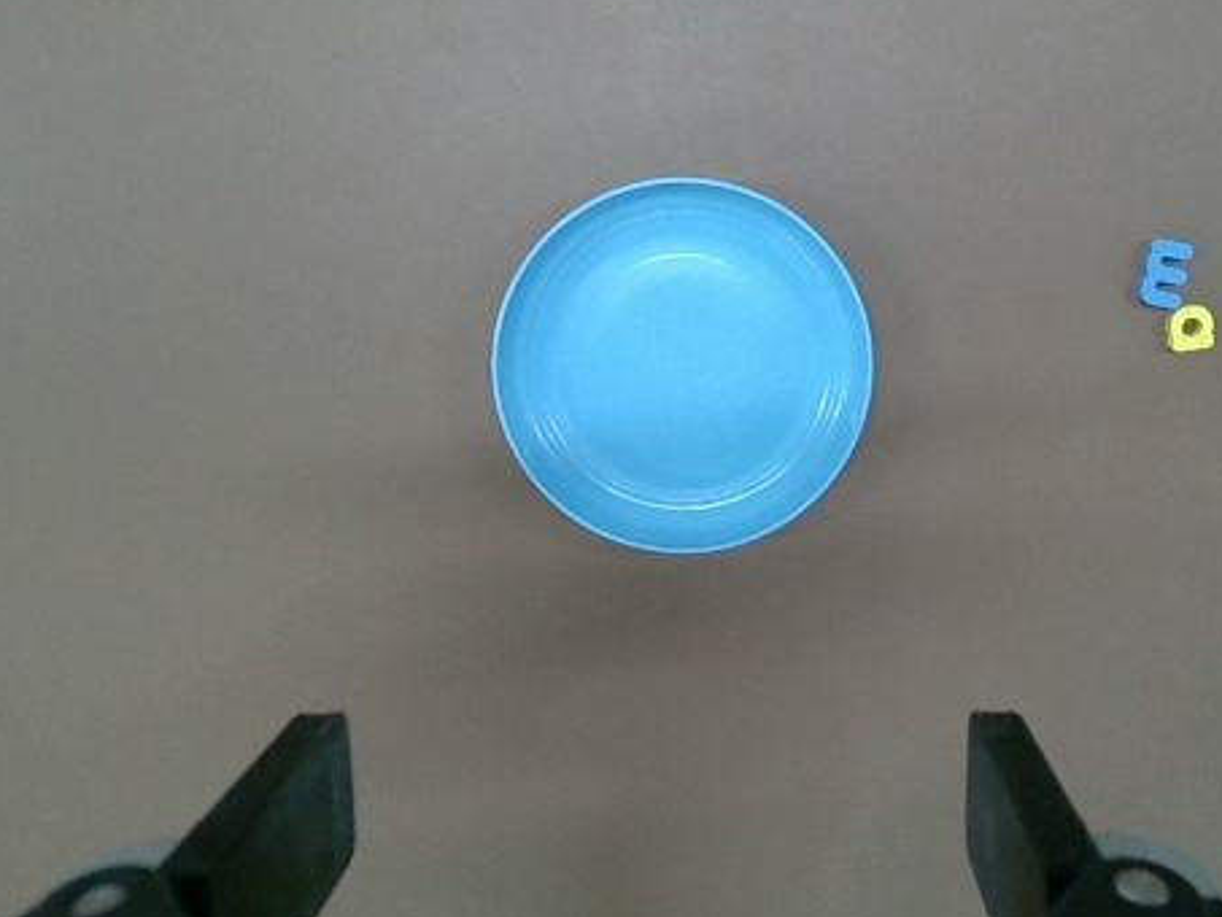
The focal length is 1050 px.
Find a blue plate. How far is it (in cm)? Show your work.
Location: (681, 343)
Edges: (495, 365), (872, 365)
Span in the image = 872 - 495 = 377 px
Real span ≈ 19.6 cm
Distance from the camera = focal length * real span / span in the image = 1050 * 19.6 / 377 = 54.6 cm
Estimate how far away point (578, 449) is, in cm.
56.0
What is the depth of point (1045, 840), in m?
0.115
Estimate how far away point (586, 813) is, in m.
0.597
